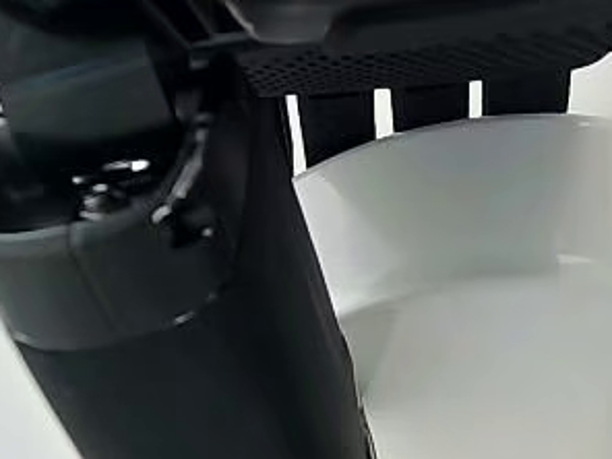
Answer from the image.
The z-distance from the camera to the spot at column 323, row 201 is 11 cm.
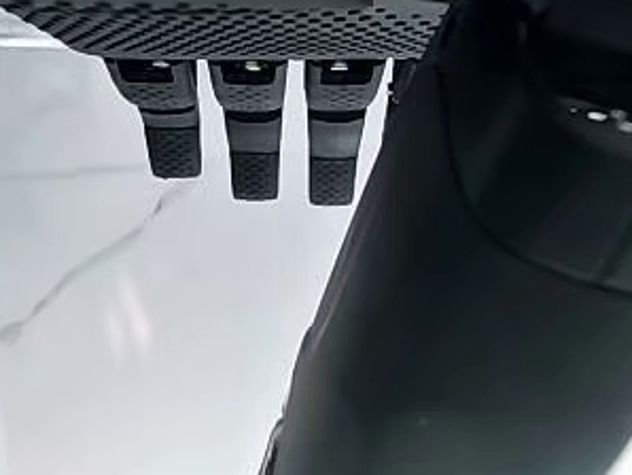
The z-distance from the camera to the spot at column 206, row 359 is 74 cm.
